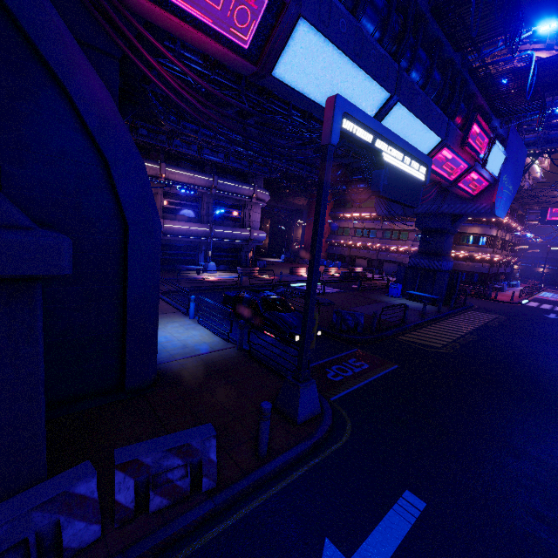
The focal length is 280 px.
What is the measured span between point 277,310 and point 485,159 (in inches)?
601

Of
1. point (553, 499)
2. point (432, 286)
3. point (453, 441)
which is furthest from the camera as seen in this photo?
point (432, 286)

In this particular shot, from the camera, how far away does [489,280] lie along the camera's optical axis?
37.5 meters

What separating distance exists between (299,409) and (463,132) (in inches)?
673

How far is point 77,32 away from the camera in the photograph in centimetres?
656

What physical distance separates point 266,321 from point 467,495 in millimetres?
7890

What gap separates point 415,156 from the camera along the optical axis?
8.46m

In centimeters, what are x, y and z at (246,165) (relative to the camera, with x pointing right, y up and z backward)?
(-304, 1057, -2592)

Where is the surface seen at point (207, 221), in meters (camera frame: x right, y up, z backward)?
(-7.15, 5.76, -27.73)

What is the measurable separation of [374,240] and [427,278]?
20875 mm

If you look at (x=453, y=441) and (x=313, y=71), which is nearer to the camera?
(x=453, y=441)

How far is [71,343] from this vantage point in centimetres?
622

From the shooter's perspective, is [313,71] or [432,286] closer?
[313,71]

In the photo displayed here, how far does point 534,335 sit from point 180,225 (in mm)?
27193

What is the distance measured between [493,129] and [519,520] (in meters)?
21.0

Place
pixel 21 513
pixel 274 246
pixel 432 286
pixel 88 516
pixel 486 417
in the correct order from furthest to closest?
pixel 274 246 > pixel 432 286 > pixel 486 417 > pixel 88 516 > pixel 21 513

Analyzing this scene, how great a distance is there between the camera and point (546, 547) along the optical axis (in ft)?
14.4

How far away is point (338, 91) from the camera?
8.67 meters

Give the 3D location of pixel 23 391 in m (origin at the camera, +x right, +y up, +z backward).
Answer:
(-3.21, -1.41, -3.51)

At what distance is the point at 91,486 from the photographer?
3686mm

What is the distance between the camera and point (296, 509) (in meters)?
4.60

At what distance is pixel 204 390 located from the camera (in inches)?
292

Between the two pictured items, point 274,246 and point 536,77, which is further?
point 274,246
